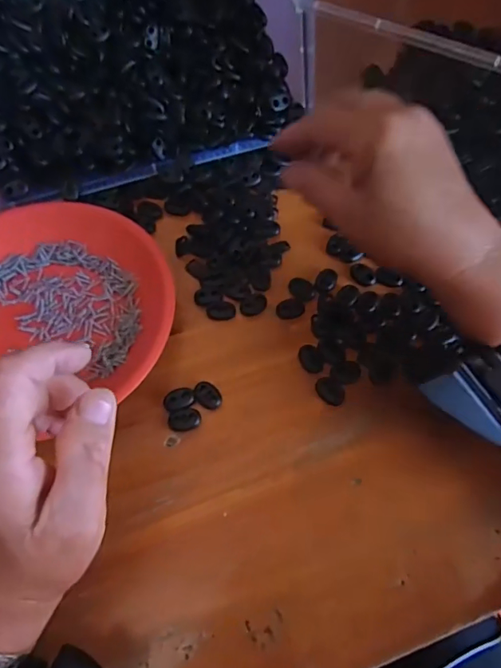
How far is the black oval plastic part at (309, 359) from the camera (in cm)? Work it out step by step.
Edge pixels: (310, 344), (310, 374)
Physical span ≈ 2.2 cm
Span in pixels = 374 − 344 = 30 px
Focal length ≈ 470 px
Distance from the camera = focal length × physical span / span in pixels = 470 × 2.2 / 30 = 34.5 cm
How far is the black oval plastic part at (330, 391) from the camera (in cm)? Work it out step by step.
Edge pixels: (315, 390), (345, 390)
Physical span ≈ 2.1 cm
Span in pixels = 345 − 315 = 30 px
Distance from the camera = focal length × physical span / span in pixels = 470 × 2.1 / 30 = 32.9 cm
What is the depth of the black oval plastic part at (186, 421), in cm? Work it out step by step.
Edge pixels: (167, 420), (201, 420)
Physical span ≈ 2.4 cm
Span in pixels = 201 − 167 = 34 px
Distance from the camera = focal length × physical span / span in pixels = 470 × 2.4 / 34 = 33.2 cm
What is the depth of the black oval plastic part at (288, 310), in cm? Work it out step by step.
Edge pixels: (275, 309), (305, 309)
Physical span ≈ 2.3 cm
Span in pixels = 305 − 275 = 30 px
Distance from the camera = focal length × physical span / span in pixels = 470 × 2.3 / 30 = 36.0 cm
